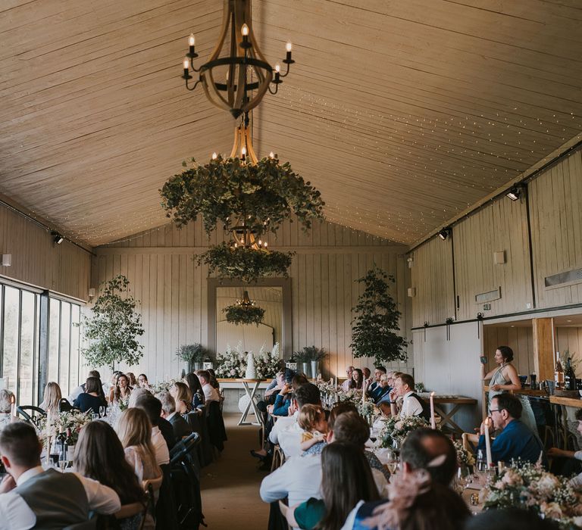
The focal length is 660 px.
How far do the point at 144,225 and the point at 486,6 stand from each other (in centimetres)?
1167

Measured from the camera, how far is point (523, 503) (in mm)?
2773

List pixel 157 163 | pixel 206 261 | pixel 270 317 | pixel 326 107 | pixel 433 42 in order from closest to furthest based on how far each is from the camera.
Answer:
pixel 433 42 < pixel 206 261 < pixel 326 107 < pixel 157 163 < pixel 270 317

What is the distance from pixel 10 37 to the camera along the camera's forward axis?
6312 mm

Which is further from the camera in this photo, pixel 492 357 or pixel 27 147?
pixel 492 357

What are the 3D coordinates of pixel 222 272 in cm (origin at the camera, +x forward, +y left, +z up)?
(805, 84, -10)

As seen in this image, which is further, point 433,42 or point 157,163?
point 157,163

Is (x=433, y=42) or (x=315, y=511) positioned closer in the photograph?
(x=315, y=511)

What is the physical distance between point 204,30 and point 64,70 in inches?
68.5

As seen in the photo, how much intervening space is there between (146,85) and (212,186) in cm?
378

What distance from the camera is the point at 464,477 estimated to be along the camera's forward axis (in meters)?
3.90

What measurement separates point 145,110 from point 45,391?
13.1 feet

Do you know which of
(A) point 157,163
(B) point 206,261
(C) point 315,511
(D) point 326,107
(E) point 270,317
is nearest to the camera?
(C) point 315,511

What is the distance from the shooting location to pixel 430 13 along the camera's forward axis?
6.12m

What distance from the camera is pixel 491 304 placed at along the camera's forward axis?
10922 mm

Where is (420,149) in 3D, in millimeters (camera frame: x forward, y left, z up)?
(9625, -1882, 1683)

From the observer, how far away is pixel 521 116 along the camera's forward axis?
7.61m

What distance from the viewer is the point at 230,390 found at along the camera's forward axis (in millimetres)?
16672

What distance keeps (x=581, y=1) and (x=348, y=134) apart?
487cm

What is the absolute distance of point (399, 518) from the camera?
129 centimetres

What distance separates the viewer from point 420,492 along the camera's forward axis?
131 cm

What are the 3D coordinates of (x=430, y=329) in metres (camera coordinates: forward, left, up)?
(14.76, -3.12, -1.45)

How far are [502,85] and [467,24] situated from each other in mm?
1172
